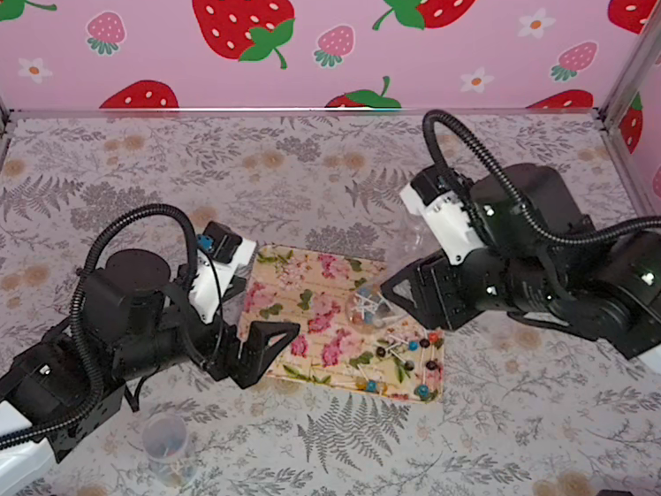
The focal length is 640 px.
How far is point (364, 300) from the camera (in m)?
0.75
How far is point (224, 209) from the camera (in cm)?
110.2
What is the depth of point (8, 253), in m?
1.04
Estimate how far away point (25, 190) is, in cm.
112.2
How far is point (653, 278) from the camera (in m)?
0.46
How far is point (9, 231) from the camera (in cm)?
107.0
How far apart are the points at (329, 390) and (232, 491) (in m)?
0.18
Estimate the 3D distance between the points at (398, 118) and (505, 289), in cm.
70.6
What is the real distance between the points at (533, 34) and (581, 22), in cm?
8.5
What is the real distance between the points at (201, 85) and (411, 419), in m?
0.69
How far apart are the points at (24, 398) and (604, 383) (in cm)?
78.1
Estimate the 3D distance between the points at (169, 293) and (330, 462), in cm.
43.0
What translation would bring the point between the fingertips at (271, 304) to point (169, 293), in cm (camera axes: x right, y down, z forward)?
-8.8, -4.2, -16.2
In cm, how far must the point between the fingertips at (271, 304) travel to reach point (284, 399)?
24.4
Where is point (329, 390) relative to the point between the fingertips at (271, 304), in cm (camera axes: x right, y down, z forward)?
8.0, 15.6, 18.3
